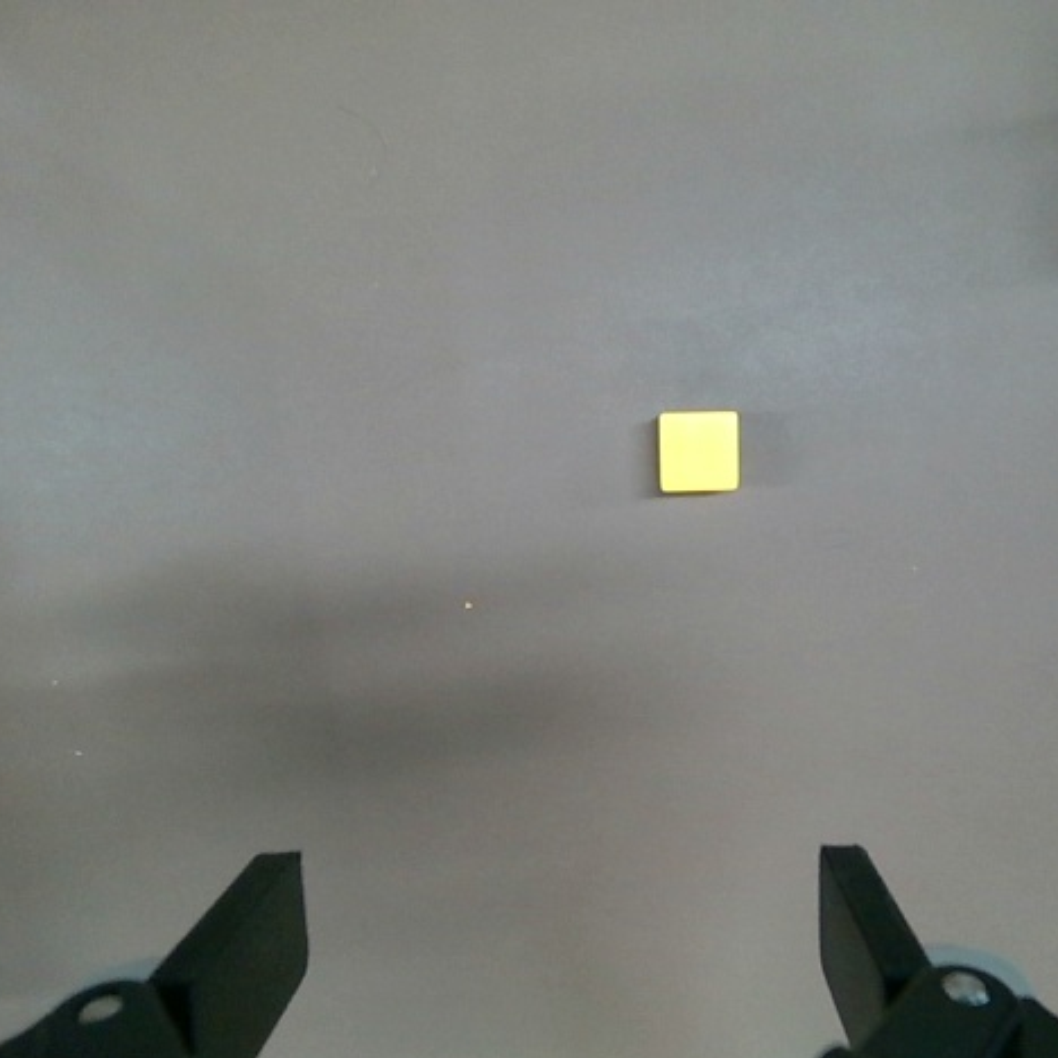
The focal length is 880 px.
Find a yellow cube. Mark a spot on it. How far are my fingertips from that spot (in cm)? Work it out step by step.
Where the fingertips would meet: pixel (562, 864), depth ≈ 16.4 cm
Yellow cube: pixel (697, 439), depth ≈ 55.8 cm
Ahead = object depth − fingertip depth = 55.8 − 16.4 = 39.4 cm
Right of the fingertips ≈ 6.0 cm
Down from the fingertips ≈ -12.7 cm
Total distance = √(ahead² + right² + down²) = √(39.4² + 6.0² + (-12.7)²) = 41.8 cm
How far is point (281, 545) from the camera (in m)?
0.617
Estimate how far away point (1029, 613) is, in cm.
60.4
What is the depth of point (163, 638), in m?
0.630
